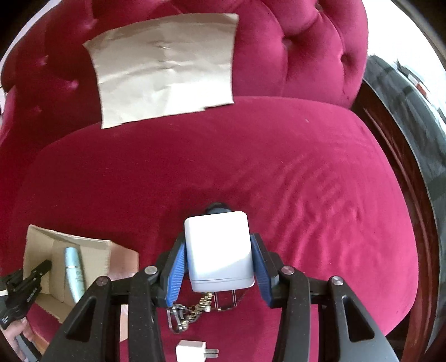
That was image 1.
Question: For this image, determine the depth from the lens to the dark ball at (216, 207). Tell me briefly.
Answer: 19.2 centimeters.

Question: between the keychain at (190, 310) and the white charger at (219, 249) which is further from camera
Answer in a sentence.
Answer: It would be the keychain.

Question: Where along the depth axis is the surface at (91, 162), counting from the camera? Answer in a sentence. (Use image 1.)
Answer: It's roughly 27.8 centimeters from the lens.

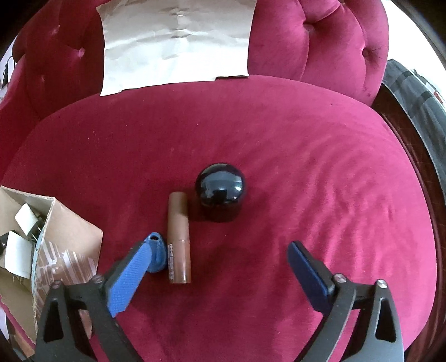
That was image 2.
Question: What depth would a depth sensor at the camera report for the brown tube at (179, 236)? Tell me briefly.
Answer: About 12.3 centimeters.

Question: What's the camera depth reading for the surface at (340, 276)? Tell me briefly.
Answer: 6.4 centimeters or so.

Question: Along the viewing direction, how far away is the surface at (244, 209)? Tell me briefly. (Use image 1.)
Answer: Depth: 22.9 centimeters.

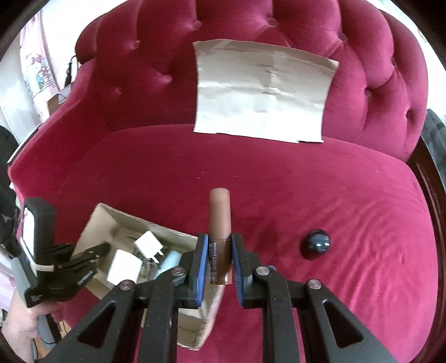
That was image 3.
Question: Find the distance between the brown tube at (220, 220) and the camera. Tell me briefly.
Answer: Maybe 12.3 centimeters.

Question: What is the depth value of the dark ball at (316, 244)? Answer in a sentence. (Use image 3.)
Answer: Its depth is about 18.8 centimeters.

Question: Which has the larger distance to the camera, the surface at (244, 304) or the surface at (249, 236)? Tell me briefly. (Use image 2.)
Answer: The surface at (249, 236), by depth.

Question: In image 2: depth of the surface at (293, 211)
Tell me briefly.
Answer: 14.6 centimeters.

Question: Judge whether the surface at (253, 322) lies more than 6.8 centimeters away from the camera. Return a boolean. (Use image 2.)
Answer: true

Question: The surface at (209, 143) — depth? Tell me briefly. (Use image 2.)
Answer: Close to 18.1 centimeters.

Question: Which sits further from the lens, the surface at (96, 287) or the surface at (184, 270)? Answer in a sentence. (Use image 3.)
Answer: I think the surface at (96, 287).

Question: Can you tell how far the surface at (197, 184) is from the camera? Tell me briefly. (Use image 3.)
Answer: About 30.4 centimeters.

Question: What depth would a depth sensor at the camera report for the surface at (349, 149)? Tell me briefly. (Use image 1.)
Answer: 27.9 centimeters, roughly.

